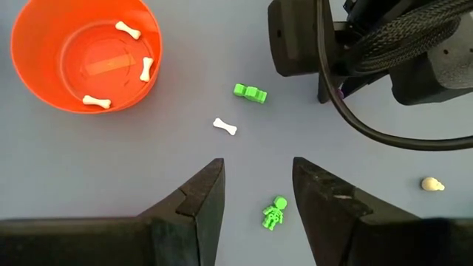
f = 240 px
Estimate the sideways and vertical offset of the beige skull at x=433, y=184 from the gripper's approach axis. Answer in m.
To center the beige skull at x=433, y=184 on the tool axis, the gripper moves 0.218 m to the right and 0.098 m down.
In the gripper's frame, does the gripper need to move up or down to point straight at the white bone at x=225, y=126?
To aim directly at the white bone at x=225, y=126, the end effector must shift, in its own frame, down.
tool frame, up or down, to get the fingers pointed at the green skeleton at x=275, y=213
For pointing at the green skeleton at x=275, y=213, the required vertical shift in the gripper's own frame is down.
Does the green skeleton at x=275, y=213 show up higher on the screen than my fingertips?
No.
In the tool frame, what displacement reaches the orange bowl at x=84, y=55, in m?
Using the gripper's own axes, the move from the fingertips to the orange bowl at x=84, y=55 is 0.163 m to the left, 0.043 m up and 0.156 m forward.
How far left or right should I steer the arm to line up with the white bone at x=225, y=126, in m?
Relative to the jaws, the side-to-side position of the white bone at x=225, y=126 is 0.022 m to the left.
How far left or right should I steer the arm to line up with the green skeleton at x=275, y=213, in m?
Relative to the jaws, the side-to-side position of the green skeleton at x=275, y=213 is 0.030 m to the right.
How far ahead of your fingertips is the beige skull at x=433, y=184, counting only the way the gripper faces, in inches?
Moving straight along its axis, the tool tip reaches the level of the beige skull at x=433, y=184 after 5.6 in.
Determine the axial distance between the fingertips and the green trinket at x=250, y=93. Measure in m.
Counting only the direction the gripper points, the green trinket at x=250, y=93 is ahead of the jaw tips by 0.153 m.
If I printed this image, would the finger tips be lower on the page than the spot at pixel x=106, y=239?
No.
